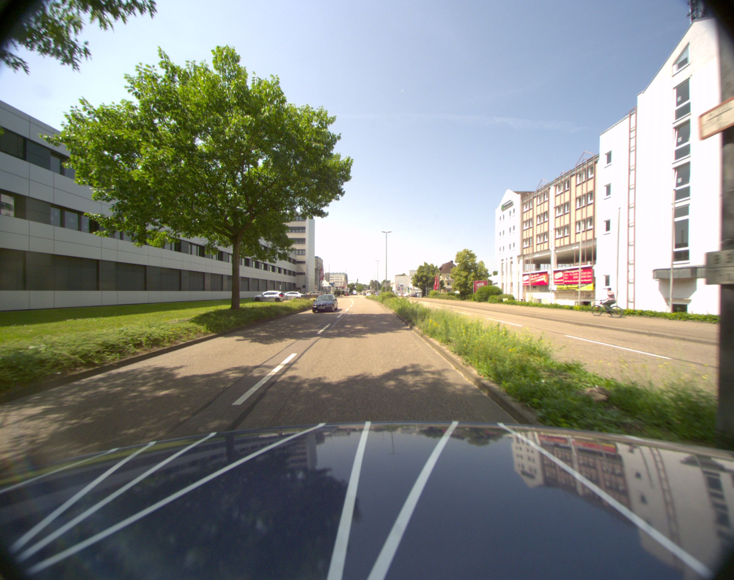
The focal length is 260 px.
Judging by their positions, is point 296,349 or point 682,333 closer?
point 296,349

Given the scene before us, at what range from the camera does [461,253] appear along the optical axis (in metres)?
44.9

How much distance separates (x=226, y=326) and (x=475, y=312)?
1842cm

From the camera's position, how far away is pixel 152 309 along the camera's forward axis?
17.8 metres

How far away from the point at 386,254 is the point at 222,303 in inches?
866

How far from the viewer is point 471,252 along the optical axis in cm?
4457

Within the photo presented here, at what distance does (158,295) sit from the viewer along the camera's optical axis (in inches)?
929

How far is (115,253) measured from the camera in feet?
64.3

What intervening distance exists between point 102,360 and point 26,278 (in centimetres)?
1642

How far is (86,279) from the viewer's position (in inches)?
702

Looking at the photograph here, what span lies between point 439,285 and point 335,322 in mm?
54773

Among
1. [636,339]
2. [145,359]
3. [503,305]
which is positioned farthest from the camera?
[503,305]

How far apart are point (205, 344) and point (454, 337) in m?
7.80

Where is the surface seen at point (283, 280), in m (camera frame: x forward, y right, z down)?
(58.78, -19.44, -2.90)

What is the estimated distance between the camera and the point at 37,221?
15017 millimetres

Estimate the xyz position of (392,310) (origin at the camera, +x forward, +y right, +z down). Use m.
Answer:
(19.73, 1.80, 1.33)

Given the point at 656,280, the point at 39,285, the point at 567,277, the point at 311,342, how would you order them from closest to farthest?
the point at 311,342, the point at 39,285, the point at 656,280, the point at 567,277

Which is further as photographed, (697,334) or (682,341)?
(697,334)

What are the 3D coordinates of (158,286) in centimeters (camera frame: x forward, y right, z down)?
(2379, -1940, -62)

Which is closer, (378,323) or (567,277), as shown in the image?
(378,323)

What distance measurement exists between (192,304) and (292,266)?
141ft

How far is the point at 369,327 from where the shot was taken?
11557 millimetres

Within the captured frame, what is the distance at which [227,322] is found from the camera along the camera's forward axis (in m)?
10.9
